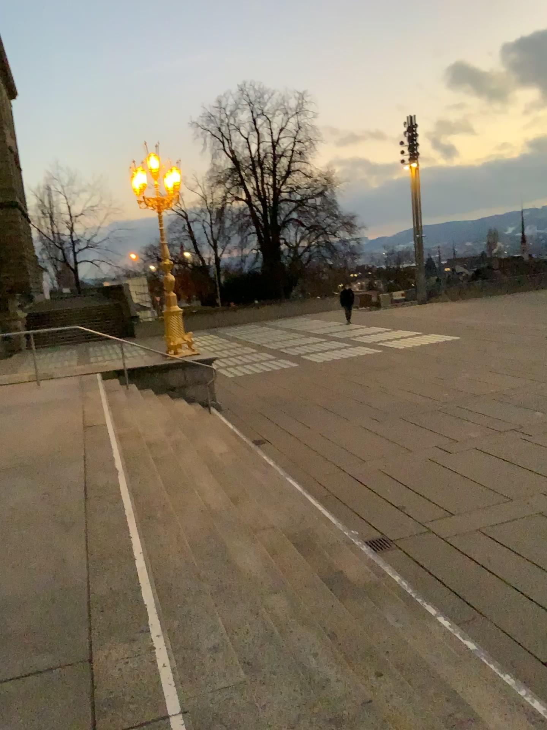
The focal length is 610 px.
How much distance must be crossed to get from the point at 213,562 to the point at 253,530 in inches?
35.9

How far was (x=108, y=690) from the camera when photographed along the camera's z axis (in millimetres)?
2475

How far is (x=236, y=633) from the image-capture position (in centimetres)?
323

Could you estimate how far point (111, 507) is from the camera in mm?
4426

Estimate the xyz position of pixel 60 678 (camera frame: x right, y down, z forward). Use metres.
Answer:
(-0.90, 1.36, 2.57)

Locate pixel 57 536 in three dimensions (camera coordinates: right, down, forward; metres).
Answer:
(-1.43, 1.19, 4.03)

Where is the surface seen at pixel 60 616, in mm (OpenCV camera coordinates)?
(-1074, 1308, 3064)

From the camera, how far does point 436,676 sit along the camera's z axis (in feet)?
11.2

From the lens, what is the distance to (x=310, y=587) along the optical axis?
420 centimetres

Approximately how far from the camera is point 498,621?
4.46 metres

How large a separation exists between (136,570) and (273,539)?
5.25 ft

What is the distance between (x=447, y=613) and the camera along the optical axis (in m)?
4.53

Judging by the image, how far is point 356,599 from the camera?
4293 millimetres

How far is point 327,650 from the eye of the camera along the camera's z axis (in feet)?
11.0
